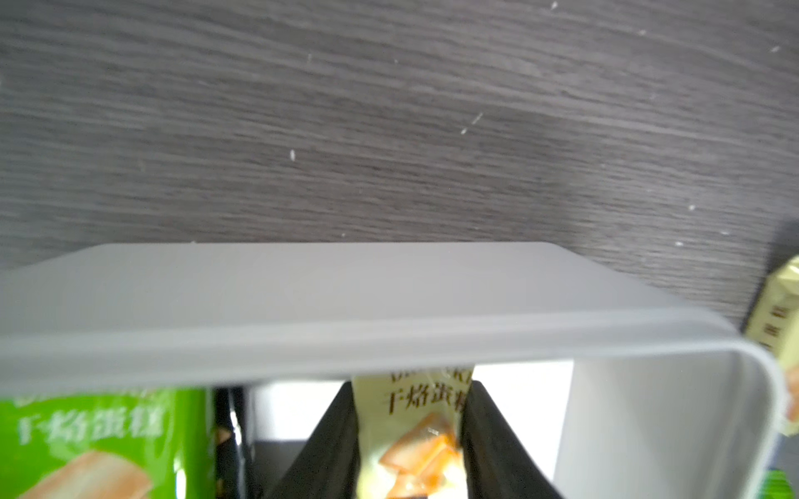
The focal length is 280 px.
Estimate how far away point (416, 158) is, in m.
0.090
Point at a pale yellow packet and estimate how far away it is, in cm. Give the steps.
Location: (409, 404)
Edges: (358, 433), (459, 433)
Span in the image = 459 - 358 = 101 px
Real span ≈ 2.7 cm
Distance = focal length · real span / span in the image = 280 · 2.7 / 101 = 7.5 cm
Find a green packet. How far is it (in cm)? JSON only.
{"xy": [120, 444], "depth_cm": 6.3}
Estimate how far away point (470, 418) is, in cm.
7.5
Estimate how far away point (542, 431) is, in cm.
12.2
